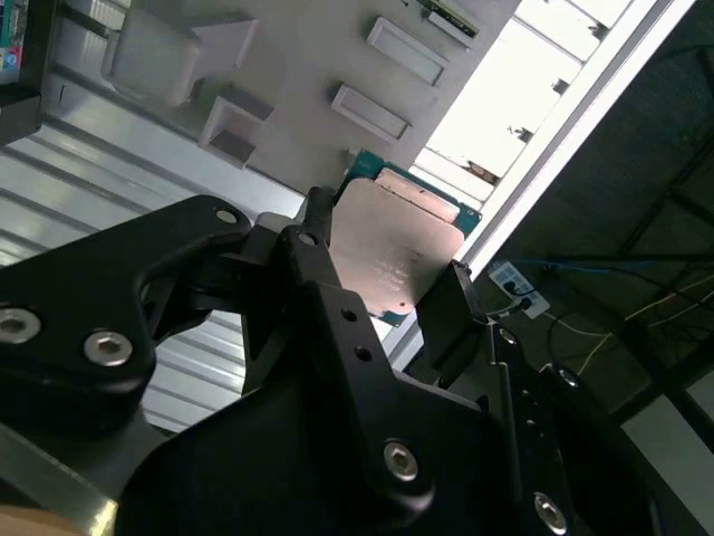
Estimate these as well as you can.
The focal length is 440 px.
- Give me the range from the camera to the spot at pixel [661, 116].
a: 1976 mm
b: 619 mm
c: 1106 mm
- c: 1106 mm
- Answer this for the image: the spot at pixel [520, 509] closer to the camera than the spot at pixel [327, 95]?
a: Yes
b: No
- a: Yes
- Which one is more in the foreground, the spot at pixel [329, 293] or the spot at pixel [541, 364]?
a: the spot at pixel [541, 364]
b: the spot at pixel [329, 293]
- b: the spot at pixel [329, 293]
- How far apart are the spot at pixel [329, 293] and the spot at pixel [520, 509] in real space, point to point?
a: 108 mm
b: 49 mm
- b: 49 mm
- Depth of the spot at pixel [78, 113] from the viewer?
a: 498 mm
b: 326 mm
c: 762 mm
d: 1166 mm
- b: 326 mm
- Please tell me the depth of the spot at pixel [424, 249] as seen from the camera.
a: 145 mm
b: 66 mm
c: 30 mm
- a: 145 mm
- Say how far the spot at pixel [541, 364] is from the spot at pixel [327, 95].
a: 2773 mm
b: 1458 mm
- b: 1458 mm
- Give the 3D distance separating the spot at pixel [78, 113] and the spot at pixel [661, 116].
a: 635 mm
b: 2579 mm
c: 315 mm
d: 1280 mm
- d: 1280 mm
